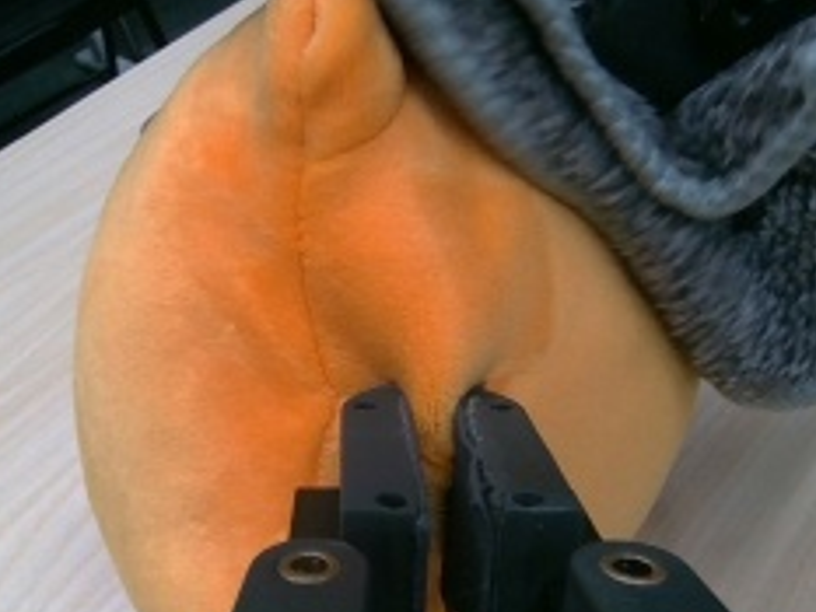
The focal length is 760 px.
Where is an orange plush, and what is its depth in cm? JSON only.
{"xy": [215, 344], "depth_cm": 10.9}
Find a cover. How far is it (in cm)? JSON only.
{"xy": [754, 204], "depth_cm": 11.9}
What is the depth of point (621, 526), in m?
0.138
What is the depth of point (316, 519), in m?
0.089
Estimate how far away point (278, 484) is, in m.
0.110
